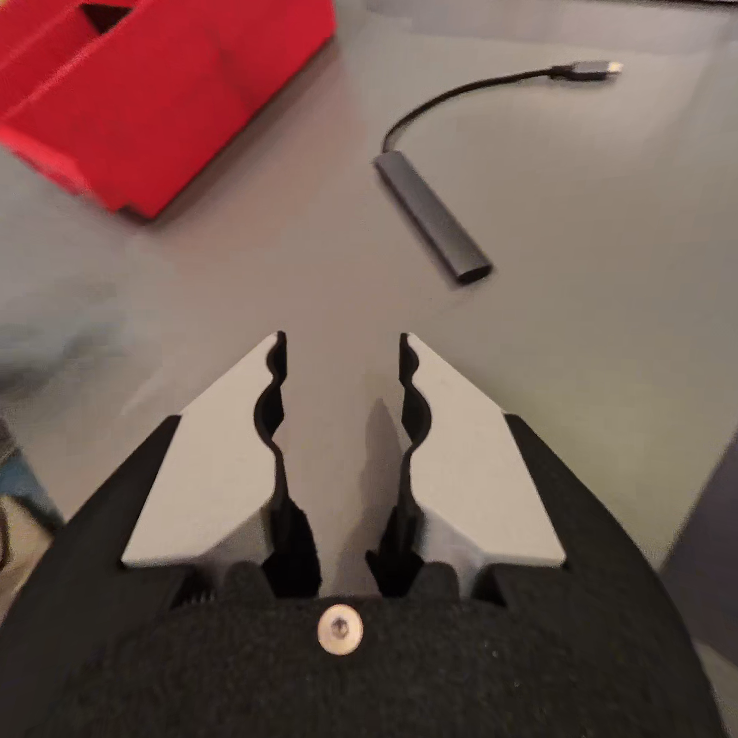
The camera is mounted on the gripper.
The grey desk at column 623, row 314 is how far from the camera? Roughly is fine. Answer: 19 centimetres
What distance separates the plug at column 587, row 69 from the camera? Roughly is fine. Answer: 26 centimetres
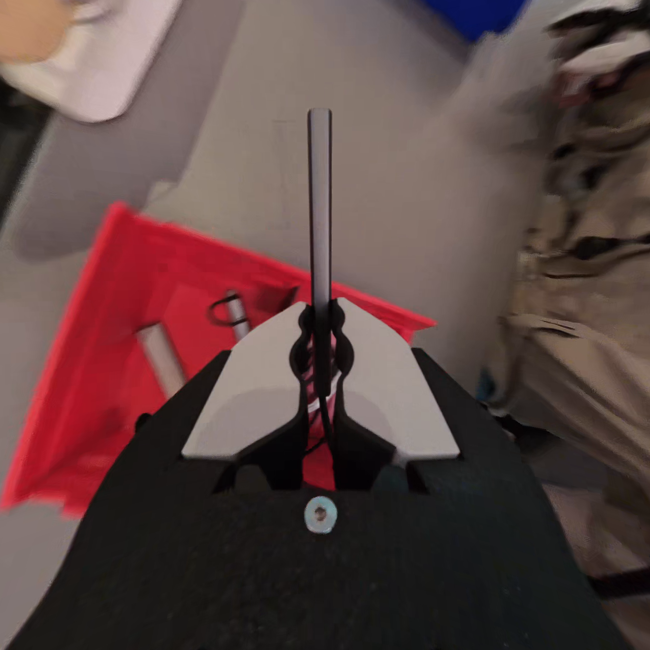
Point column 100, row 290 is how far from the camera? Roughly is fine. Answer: 20 centimetres
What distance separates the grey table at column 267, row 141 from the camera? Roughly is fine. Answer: 31 centimetres
